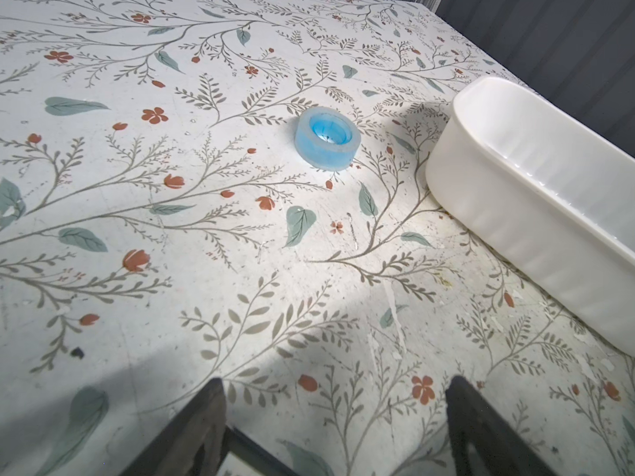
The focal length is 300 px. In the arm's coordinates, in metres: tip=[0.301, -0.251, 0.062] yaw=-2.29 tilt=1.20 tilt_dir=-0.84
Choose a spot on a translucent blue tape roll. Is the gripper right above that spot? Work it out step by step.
Translucent blue tape roll: pixel (322, 126)
Spot straight below the gripper: (299, 426)
Offset right in the image ≈ 0.002 m
Offset up in the image ≈ 0.192 m
Image right, in the arm's axes = (cos(yaw), sin(yaw)) = (cos(-2.29), sin(-2.29)) = (-0.659, -0.752)
Image up, in the arm's axes = (-sin(yaw), cos(yaw)) = (0.752, -0.659)
Move = offset right * image right + offset up * image up = 0.002 * (-0.659, -0.752) + 0.192 * (0.752, -0.659) = (0.143, -0.128) m
Target = tip + move = (0.301, -0.251) + (0.143, -0.128) = (0.444, -0.379) m
Length of the move = sqrt(0.143^2 + (-0.128)^2) = 0.192 m
Lined up (within 0.02 m)? 0.192 >= 0.02, so no
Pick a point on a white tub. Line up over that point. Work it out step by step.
White tub: pixel (607, 236)
Spot straight below the gripper: (299, 426)
Offset right in the image ≈ 0.169 m
Offset up in the image ≈ 0.087 m
Image right, in the arm's axes = (cos(yaw), sin(yaw)) = (cos(-2.29), sin(-2.29)) = (-0.659, -0.752)
Image up, in the arm's axes = (-sin(yaw), cos(yaw)) = (0.752, -0.659)
Move = offset right * image right + offset up * image up = 0.169 * (-0.659, -0.752) + 0.087 * (0.752, -0.659) = (-0.046, -0.184) m
Target = tip + move = (0.301, -0.251) + (-0.046, -0.184) = (0.255, -0.435) m
Length of the move = sqrt((-0.046)^2 + (-0.184)^2) = 0.190 m
Lined up before the move (within 0.02 m)? 0.190 >= 0.02, so no
